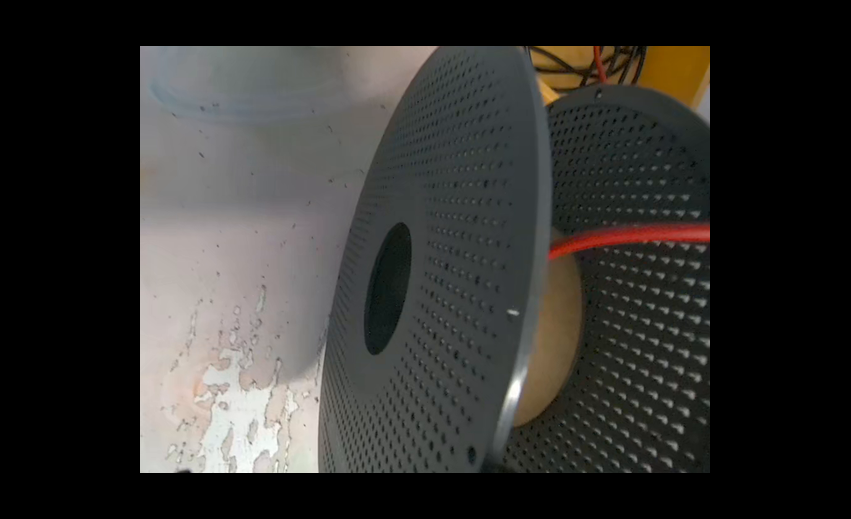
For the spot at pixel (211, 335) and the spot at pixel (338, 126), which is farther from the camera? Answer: spot at pixel (338, 126)
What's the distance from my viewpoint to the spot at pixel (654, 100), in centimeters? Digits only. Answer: 17.3
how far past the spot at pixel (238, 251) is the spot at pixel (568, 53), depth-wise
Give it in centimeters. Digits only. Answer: 10.9
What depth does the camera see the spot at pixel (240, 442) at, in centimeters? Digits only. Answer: 24.4
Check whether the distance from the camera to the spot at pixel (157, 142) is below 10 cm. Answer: No.
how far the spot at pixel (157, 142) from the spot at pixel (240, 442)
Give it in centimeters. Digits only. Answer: 18.4
